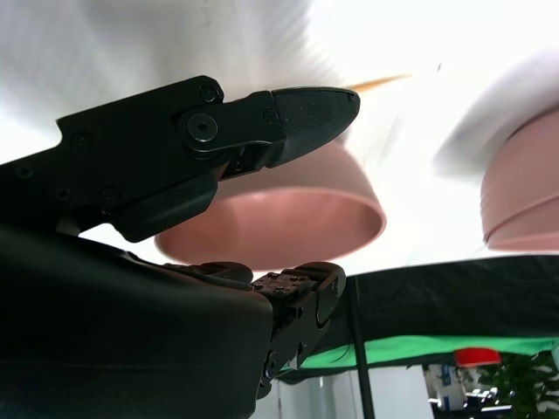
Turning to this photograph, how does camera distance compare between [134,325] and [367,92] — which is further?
[367,92]

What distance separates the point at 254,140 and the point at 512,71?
6.66 inches

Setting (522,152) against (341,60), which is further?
(522,152)

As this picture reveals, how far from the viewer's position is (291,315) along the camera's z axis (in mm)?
115

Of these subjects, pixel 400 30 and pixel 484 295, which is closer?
pixel 400 30

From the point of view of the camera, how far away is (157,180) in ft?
0.24

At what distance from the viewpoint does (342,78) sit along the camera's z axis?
0.17 meters

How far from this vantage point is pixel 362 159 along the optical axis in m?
0.24

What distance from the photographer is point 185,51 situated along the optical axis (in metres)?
0.14

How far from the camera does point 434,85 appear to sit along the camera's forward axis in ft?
0.59

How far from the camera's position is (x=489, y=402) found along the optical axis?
4.62 m

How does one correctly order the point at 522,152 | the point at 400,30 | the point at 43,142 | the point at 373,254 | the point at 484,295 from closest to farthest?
the point at 400,30
the point at 43,142
the point at 522,152
the point at 373,254
the point at 484,295

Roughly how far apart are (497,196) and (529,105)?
59 mm

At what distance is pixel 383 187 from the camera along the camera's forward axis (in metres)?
0.28

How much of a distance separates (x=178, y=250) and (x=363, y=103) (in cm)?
13.8

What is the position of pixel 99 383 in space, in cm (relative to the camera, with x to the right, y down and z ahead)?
(-3.0, 2.8, 5.5)

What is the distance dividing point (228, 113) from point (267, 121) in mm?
11

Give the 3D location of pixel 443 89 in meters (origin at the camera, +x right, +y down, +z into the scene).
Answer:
(0.087, -0.066, 0.185)

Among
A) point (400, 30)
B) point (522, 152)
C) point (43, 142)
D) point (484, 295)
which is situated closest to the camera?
point (400, 30)

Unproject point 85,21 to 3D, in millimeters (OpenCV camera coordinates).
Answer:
(-72, -69, 124)

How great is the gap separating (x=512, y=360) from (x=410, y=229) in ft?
11.05

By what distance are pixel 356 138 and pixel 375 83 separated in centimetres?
4.6

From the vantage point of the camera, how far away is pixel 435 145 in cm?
23.5
